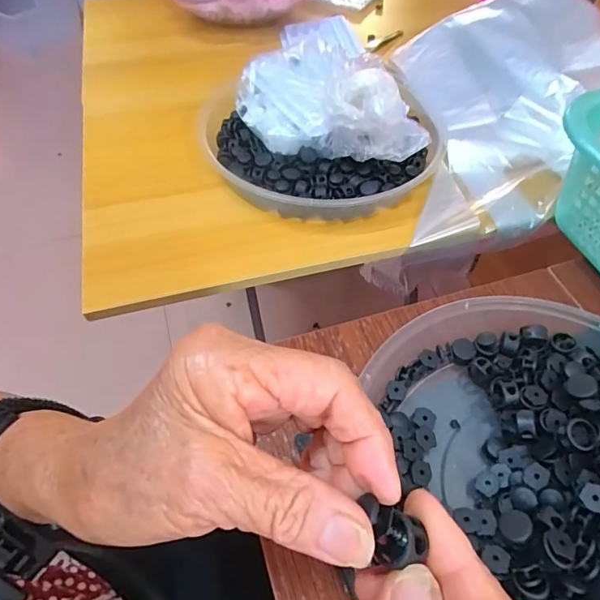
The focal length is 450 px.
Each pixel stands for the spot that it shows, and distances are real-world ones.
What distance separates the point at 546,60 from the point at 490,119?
0.096 m

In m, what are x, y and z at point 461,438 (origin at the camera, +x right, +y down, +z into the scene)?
(0.103, 0.088, 0.285)

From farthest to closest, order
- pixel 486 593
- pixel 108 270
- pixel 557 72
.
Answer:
pixel 557 72, pixel 108 270, pixel 486 593

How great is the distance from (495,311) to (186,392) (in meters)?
0.238

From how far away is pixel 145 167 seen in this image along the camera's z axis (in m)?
0.454

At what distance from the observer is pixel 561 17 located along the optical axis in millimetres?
504

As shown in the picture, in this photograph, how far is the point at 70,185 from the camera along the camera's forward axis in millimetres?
1333

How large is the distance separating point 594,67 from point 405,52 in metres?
0.204

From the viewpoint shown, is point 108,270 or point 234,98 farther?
point 234,98

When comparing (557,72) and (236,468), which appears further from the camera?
(557,72)

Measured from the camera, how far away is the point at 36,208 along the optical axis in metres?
1.349

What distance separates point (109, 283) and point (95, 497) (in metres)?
0.252

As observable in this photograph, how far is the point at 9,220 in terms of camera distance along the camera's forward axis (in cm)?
135.3

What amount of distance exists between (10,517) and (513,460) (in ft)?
0.853

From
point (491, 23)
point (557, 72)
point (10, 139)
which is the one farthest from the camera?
point (10, 139)

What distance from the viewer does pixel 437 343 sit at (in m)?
0.308

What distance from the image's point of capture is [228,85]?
1.595ft

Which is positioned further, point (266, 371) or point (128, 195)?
point (128, 195)

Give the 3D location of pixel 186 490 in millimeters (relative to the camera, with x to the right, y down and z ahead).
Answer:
(-33, 56, 133)

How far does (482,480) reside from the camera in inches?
10.27

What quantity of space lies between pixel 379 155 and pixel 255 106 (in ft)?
0.436

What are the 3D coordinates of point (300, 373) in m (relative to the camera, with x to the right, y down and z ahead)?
(0.000, 0.023, 0.143)

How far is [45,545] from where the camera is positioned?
8.27 inches
